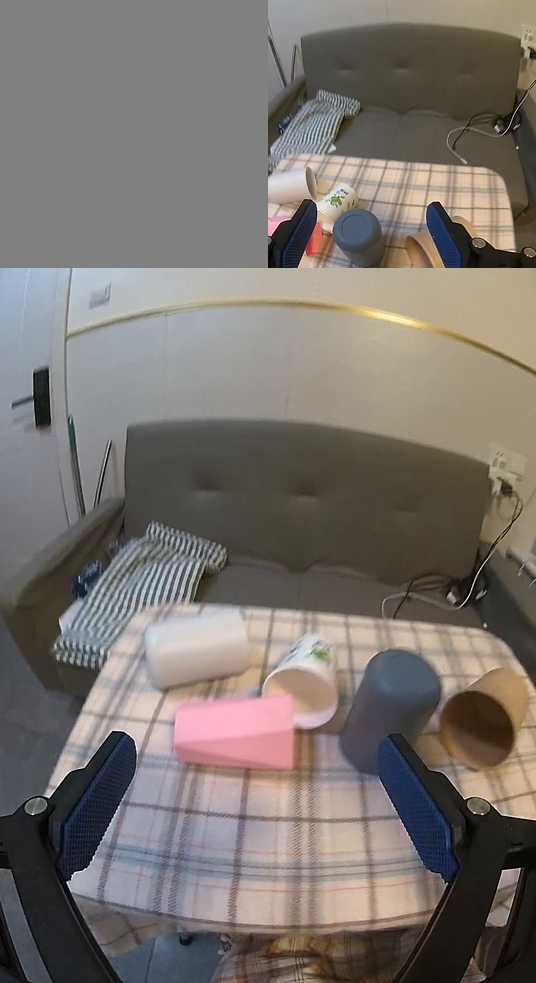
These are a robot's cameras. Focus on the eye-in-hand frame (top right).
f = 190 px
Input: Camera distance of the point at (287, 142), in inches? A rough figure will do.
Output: 31 inches
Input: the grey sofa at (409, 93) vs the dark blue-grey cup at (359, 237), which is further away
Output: the grey sofa
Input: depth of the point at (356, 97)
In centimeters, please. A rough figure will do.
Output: 100 centimeters
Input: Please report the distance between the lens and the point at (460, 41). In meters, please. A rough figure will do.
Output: 0.77 meters
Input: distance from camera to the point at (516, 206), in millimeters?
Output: 588 millimeters
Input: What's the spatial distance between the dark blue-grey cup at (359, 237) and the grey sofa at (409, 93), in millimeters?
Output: 802 millimeters
